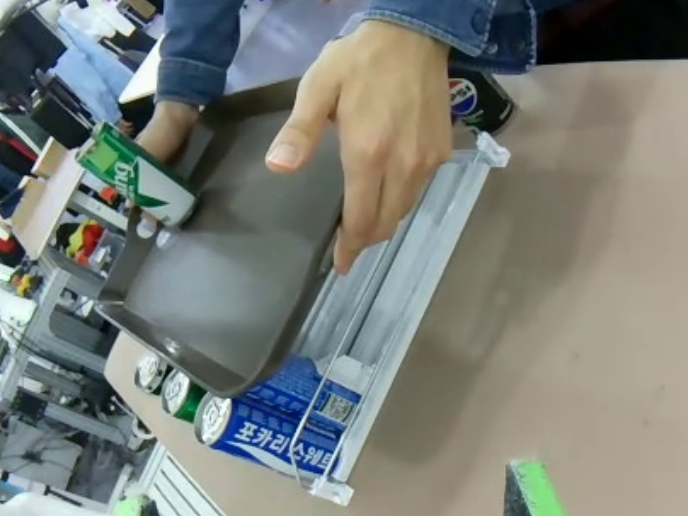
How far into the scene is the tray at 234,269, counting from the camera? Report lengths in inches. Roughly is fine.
roughly 22 in
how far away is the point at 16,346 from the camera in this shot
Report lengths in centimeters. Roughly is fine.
roughly 240 cm
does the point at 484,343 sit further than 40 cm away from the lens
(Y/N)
Y
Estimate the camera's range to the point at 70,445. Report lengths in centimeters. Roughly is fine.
roughly 321 cm
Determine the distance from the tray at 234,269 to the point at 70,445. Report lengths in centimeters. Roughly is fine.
roughly 319 cm
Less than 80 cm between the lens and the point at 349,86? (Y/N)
Y
